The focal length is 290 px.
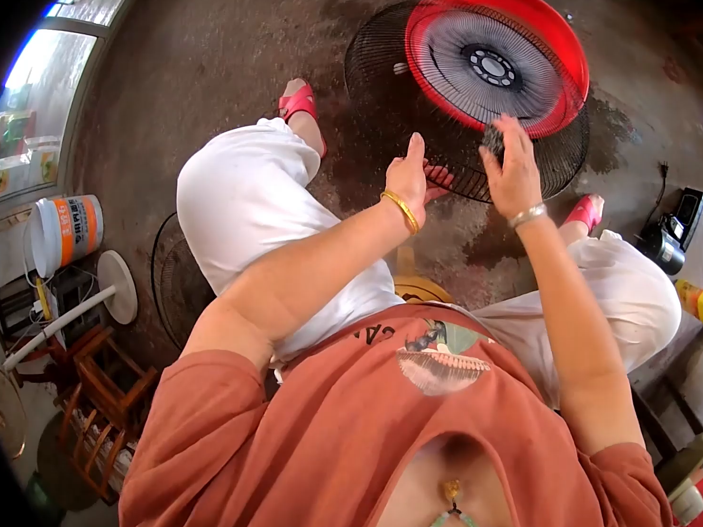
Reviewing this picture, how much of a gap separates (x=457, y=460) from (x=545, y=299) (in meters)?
0.227

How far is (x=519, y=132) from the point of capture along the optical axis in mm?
307

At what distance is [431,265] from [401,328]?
0.481 m

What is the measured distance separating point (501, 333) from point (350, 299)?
0.766 ft

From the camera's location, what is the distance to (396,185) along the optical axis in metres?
0.330

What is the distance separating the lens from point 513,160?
0.299m

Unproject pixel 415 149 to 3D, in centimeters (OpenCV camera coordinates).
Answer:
(7.6, -14.6, 34.4)

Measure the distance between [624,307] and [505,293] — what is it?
1.579 ft

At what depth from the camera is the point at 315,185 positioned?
740mm

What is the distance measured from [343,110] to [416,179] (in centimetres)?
45.5

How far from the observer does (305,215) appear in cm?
35.3

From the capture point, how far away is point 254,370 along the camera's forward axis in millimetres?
241

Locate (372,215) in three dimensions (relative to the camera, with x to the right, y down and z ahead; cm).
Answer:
(2.2, -5.1, 31.2)

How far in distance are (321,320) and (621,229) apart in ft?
2.878

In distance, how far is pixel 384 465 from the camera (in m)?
0.151

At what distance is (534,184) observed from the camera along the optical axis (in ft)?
0.978

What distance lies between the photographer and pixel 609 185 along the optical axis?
0.572 m

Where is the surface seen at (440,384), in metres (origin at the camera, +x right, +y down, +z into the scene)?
(0.074, 0.106, 0.229)
